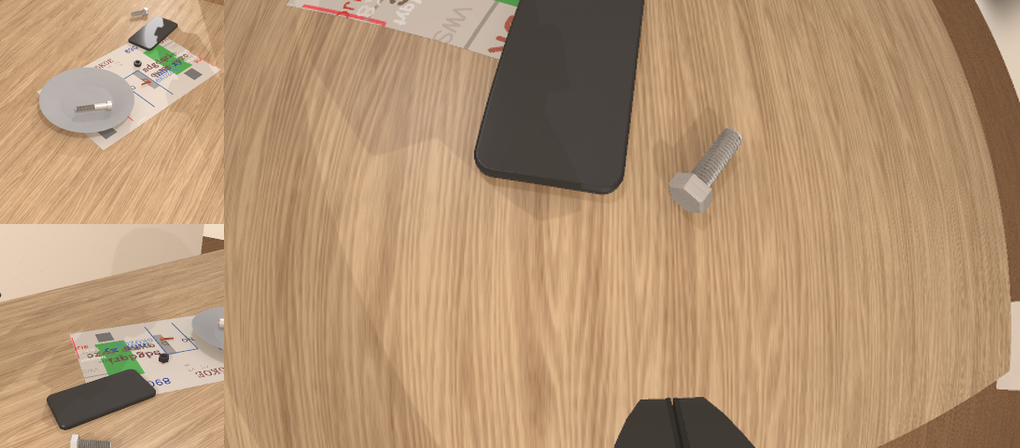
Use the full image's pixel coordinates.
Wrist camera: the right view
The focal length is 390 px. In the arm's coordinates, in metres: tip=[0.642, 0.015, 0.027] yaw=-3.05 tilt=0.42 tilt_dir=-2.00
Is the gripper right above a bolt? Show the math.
Bolt: pixel (696, 184)
Spot straight below the gripper: (628, 372)
Gap right in the image ≈ 0.028 m
Gap up in the image ≈ 0.084 m
Image right, in the arm's axes = (cos(yaw), sin(yaw)) = (cos(-3.05), sin(-3.05)) = (-0.996, -0.091)
Image up, in the arm's axes = (-sin(yaw), cos(yaw)) = (0.091, -0.996)
Move = gap right · image right + gap up · image up = 0.028 · (-0.996, -0.091) + 0.084 · (0.091, -0.996) = (-0.020, -0.086) m
Target = tip + move = (0.642, 0.015) + (-0.020, -0.086) = (0.622, -0.071) m
Length of the move = √((-0.020)² + (-0.086)²) = 0.088 m
Lined up (within 0.02 m)? 0.088 ≥ 0.02, so no
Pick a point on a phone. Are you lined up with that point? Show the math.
Phone: pixel (564, 94)
Spot straight below the gripper: (628, 372)
Gap right in the image ≈ -0.032 m
Gap up in the image ≈ 0.128 m
Image right, in the arm's axes = (cos(yaw), sin(yaw)) = (cos(-3.05), sin(-3.05)) = (-0.996, -0.091)
Image up, in the arm's axes = (-sin(yaw), cos(yaw)) = (0.091, -0.996)
Move = gap right · image right + gap up · image up = -0.032 · (-0.996, -0.091) + 0.128 · (0.091, -0.996) = (0.044, -0.125) m
Target = tip + move = (0.642, 0.015) + (0.044, -0.125) = (0.686, -0.110) m
Length of the move = √(0.044² + (-0.125)²) = 0.133 m
Lined up (within 0.02 m)? 0.133 ≥ 0.02, so no
